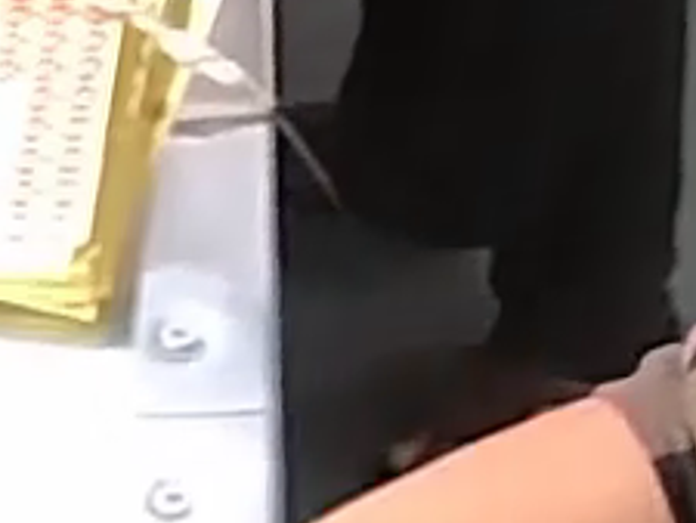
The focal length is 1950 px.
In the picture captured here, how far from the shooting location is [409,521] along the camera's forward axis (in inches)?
17.93

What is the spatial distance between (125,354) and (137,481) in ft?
0.185

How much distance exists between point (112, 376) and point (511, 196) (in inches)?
33.05

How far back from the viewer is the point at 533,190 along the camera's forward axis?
1.410 metres

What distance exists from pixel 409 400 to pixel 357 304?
123 millimetres

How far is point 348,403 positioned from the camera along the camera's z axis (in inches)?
60.42

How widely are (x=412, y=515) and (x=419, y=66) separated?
80.9 centimetres

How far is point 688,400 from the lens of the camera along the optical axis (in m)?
0.465

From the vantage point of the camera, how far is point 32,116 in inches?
25.47

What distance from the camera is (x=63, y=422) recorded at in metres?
0.594

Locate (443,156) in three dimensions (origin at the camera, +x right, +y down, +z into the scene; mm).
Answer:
(65, -71, 1324)

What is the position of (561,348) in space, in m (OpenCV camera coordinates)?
(0.168, 0.068, 1.535)

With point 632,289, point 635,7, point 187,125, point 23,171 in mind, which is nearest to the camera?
point 23,171

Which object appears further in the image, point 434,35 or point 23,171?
point 434,35

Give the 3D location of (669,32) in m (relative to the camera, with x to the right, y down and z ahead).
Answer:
(0.208, -0.148, 1.261)

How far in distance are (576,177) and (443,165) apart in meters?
0.117

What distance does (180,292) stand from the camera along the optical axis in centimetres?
63.4

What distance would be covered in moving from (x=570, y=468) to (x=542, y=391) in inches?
42.21

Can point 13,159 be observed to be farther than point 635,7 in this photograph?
No

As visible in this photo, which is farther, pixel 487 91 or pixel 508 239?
pixel 508 239

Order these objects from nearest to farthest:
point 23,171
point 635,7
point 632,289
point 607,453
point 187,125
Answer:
point 607,453, point 23,171, point 187,125, point 635,7, point 632,289

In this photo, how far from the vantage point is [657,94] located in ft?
4.373

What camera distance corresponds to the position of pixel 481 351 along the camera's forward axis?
61.12 inches
